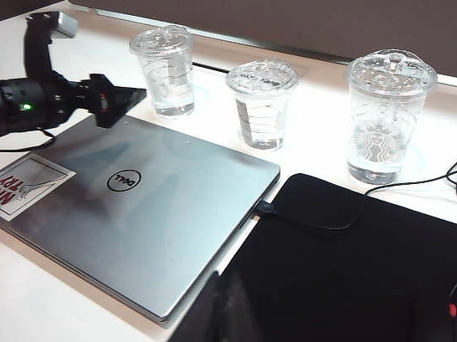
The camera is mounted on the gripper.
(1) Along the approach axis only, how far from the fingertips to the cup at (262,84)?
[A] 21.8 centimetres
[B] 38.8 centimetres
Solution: [B] 38.8 centimetres
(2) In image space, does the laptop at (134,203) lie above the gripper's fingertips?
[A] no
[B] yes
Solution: [B] yes
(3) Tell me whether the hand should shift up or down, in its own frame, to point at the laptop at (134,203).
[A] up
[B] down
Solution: [B] down
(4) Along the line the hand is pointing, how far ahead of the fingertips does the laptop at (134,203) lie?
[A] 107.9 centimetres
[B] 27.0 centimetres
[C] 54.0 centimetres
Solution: [B] 27.0 centimetres
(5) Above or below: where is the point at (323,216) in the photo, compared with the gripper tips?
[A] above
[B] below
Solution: [A] above
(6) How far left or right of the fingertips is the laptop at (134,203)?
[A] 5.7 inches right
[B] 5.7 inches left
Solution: [B] 5.7 inches left
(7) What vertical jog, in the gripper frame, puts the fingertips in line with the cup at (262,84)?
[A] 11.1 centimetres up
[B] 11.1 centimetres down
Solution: [B] 11.1 centimetres down
